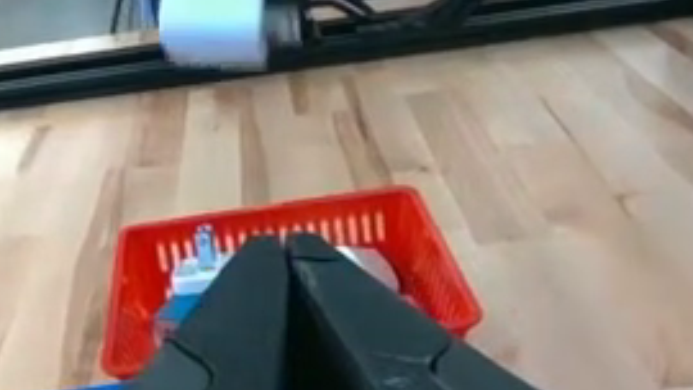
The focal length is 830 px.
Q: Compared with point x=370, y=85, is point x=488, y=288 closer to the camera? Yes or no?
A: Yes
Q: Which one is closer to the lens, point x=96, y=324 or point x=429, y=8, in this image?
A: point x=96, y=324
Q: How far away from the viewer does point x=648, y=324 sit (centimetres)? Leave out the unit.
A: 42.3
